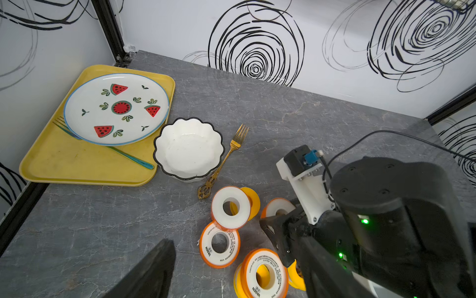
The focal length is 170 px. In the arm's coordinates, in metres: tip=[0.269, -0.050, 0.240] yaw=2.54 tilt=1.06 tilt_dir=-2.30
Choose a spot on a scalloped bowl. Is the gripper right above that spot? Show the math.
Scalloped bowl: pixel (189, 151)
Going straight down, the gripper lands at: (208, 258)
Gap right in the picture: about -0.058 m
Gap up in the picture: about 0.192 m
Picture right, in the arm's axes = (cos(yaw), sin(yaw)) = (cos(2.54), sin(2.54)) = (-0.824, 0.566)
Picture up, in the arm's axes = (-sin(yaw), cos(yaw)) = (-0.566, -0.824)
Move = gap right * picture right + gap up * picture up = -0.058 * (-0.824, 0.566) + 0.192 * (-0.566, -0.824) = (-0.061, -0.191) m
Target = tip + move = (0.269, -0.050) + (-0.061, -0.191) = (0.208, -0.241) m
Distance to move = sqrt((-0.061)^2 + (-0.191)^2) = 0.201 m
Lined up (within 0.02 m)? 0.201 >= 0.02, so no
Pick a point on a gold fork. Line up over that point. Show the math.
Gold fork: pixel (204, 190)
Going straight down, the gripper lands at: (208, 258)
Gap right in the picture: about -0.017 m
Gap up in the picture: about 0.112 m
Picture right, in the arm's axes = (cos(yaw), sin(yaw)) = (cos(2.54), sin(2.54)) = (-0.824, 0.566)
Picture up, in the arm's axes = (-sin(yaw), cos(yaw)) = (-0.566, -0.824)
Move = gap right * picture right + gap up * picture up = -0.017 * (-0.824, 0.566) + 0.112 * (-0.566, -0.824) = (-0.049, -0.102) m
Target = tip + move = (0.269, -0.050) + (-0.049, -0.102) = (0.220, -0.152) m
Distance to move = sqrt((-0.049)^2 + (-0.102)^2) = 0.113 m
Lined up already (within 0.02 m)? 0.113 >= 0.02, so no
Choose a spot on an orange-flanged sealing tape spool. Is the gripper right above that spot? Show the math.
Orange-flanged sealing tape spool: pixel (217, 260)
Going straight down, the gripper lands at: (208, 258)
Gap right in the picture: about 0.015 m
Gap up in the picture: about -0.003 m
Picture right, in the arm's axes = (cos(yaw), sin(yaw)) = (cos(2.54), sin(2.54)) = (-0.824, 0.566)
Picture up, in the arm's axes = (-sin(yaw), cos(yaw)) = (-0.566, -0.824)
Move = gap right * picture right + gap up * picture up = 0.015 * (-0.824, 0.566) + (-0.003) * (-0.566, -0.824) = (-0.011, 0.011) m
Target = tip + move = (0.269, -0.050) + (-0.011, 0.011) = (0.258, -0.039) m
Distance to move = sqrt((-0.011)^2 + 0.011^2) = 0.016 m
Lined up (within 0.02 m)? 0.016 < 0.02, so yes
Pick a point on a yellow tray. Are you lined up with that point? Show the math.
Yellow tray: pixel (62, 159)
Going straight down, the gripper lands at: (208, 258)
Gap right in the picture: about -0.289 m
Gap up in the picture: about 0.150 m
Picture right, in the arm's axes = (cos(yaw), sin(yaw)) = (cos(2.54), sin(2.54)) = (-0.824, 0.566)
Picture up, in the arm's axes = (-sin(yaw), cos(yaw)) = (-0.566, -0.824)
Move = gap right * picture right + gap up * picture up = -0.289 * (-0.824, 0.566) + 0.150 * (-0.566, -0.824) = (0.153, -0.287) m
Target = tip + move = (0.269, -0.050) + (0.153, -0.287) = (0.422, -0.337) m
Distance to move = sqrt(0.153^2 + (-0.287)^2) = 0.325 m
Lined up (within 0.02 m)? 0.325 >= 0.02, so no
